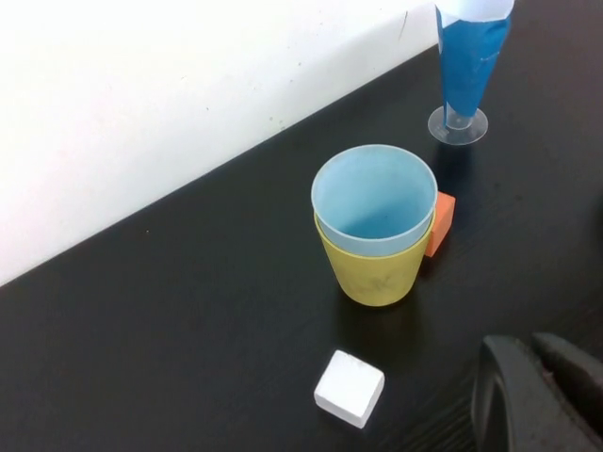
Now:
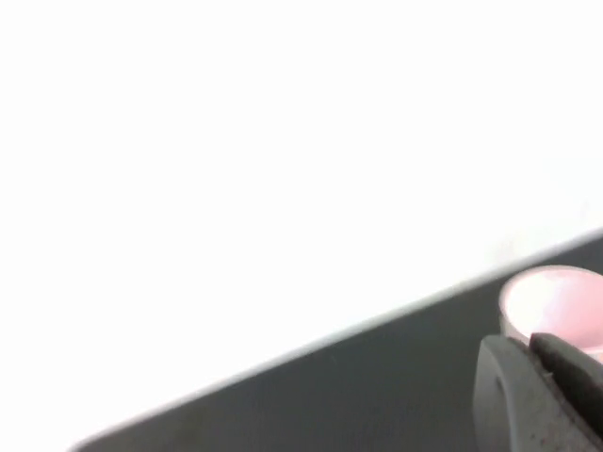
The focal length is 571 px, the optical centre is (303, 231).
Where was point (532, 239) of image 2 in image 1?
[355, 72]
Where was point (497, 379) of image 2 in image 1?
on the gripper
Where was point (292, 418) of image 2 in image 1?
[111, 306]
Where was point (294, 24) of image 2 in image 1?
out of view
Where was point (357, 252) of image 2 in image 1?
[160, 108]
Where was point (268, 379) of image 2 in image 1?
[77, 265]
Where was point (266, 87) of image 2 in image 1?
out of view
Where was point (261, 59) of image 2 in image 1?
out of view
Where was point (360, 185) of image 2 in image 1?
[148, 23]
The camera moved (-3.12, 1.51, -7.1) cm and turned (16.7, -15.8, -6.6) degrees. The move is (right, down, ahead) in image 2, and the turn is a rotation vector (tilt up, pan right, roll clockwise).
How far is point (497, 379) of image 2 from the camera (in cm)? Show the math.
In image 1: it moves with the camera, so can't triangulate
Estimated depth ≈ 10.0 cm
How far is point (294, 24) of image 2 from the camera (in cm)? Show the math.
In image 1: out of view, so can't triangulate
Estimated depth ≈ 42.8 cm
